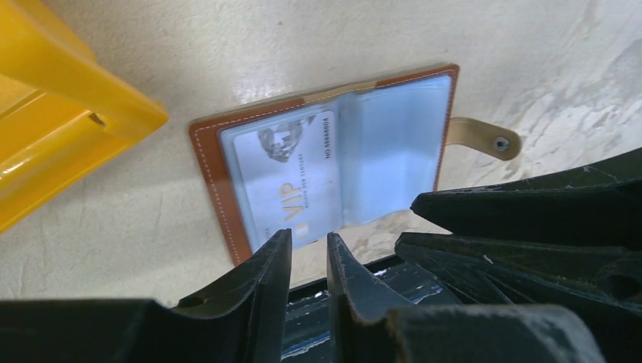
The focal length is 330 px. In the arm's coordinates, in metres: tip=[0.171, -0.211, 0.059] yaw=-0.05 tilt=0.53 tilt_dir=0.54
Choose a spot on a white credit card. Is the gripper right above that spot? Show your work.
White credit card: at (286, 153)
Going straight down, the gripper lands at: (276, 189)
Offset right in the picture ≈ 0.007 m
Offset up in the picture ≈ 0.021 m
Picture right, in the arm's axes = (cos(yaw), sin(yaw)) = (cos(-0.05), sin(-0.05)) = (0.999, -0.050)
Picture up, in the arm's axes = (-sin(yaw), cos(yaw)) = (0.050, 0.999)
Move = offset right × picture right + offset up × picture up = 0.007 × (0.999, -0.050) + 0.021 × (0.050, 0.999) = (0.008, 0.021) m
Target = tip + move = (0.171, -0.211) + (0.008, 0.021) = (0.179, -0.190) m
Distance to move = √(0.008² + 0.021²) = 0.022 m
Lined up (within 0.02 m)? 0.022 ≥ 0.02, so no
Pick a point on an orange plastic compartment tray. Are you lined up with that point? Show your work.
Orange plastic compartment tray: at (45, 153)
Going straight down, the gripper lands at: (276, 189)
Offset right in the picture ≈ -0.080 m
Offset up in the picture ≈ 0.056 m
Picture right, in the arm's axes = (cos(yaw), sin(yaw)) = (cos(-0.05), sin(-0.05)) = (0.999, -0.050)
Picture up, in the arm's axes = (-sin(yaw), cos(yaw)) = (0.050, 0.999)
Move = offset right × picture right + offset up × picture up = -0.080 × (0.999, -0.050) + 0.056 × (0.050, 0.999) = (-0.077, 0.060) m
Target = tip + move = (0.171, -0.211) + (-0.077, 0.060) = (0.094, -0.151) m
Distance to move = √((-0.077)² + 0.060²) = 0.098 m
Lined up (within 0.02 m)? 0.098 ≥ 0.02, so no
